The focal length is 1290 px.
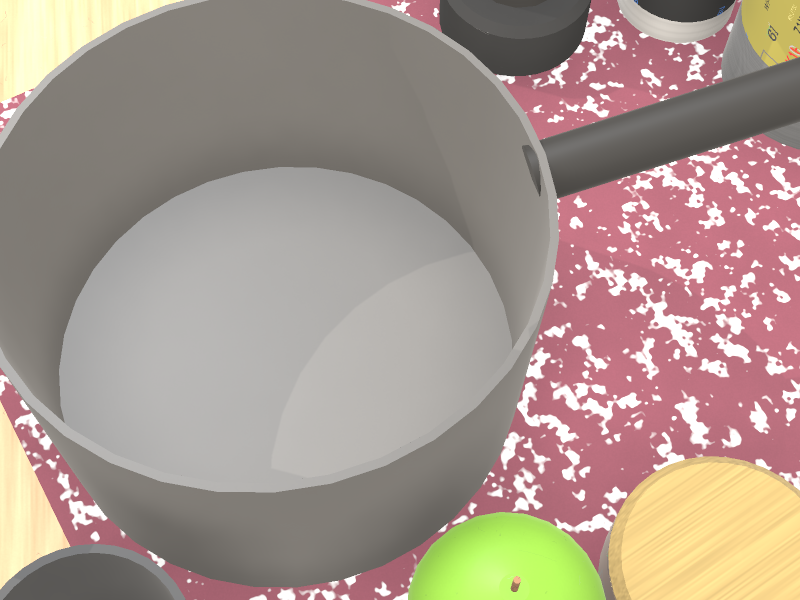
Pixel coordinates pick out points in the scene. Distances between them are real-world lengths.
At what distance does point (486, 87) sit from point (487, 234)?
0.08 m

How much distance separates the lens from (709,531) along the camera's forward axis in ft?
1.54

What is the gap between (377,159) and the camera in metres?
0.56

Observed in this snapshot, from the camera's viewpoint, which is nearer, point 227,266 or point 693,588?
point 693,588

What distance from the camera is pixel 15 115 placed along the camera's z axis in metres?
0.46

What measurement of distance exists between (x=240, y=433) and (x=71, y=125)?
5.42 inches

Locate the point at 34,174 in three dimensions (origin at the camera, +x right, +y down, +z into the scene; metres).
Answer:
(-0.136, -0.047, 0.479)

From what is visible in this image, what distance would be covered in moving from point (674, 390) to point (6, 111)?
32.8cm

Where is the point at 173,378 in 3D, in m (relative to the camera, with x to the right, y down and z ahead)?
(-0.093, 0.032, 0.530)

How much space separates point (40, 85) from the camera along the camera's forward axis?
0.46m

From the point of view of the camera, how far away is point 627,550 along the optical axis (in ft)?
1.53

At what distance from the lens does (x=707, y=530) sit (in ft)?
1.54

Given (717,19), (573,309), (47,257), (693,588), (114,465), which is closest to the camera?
(114,465)

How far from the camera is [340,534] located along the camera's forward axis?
44.2 centimetres

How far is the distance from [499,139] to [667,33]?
0.17 meters

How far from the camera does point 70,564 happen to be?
1.402 feet

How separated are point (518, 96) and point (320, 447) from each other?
0.20 meters

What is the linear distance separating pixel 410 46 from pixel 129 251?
159 millimetres

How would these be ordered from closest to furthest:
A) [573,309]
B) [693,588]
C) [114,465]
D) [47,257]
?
[114,465] < [693,588] < [47,257] < [573,309]

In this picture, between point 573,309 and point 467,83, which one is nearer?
point 467,83

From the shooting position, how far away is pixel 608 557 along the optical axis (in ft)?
1.54

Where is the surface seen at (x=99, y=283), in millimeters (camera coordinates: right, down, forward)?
(-128, -7, 551)
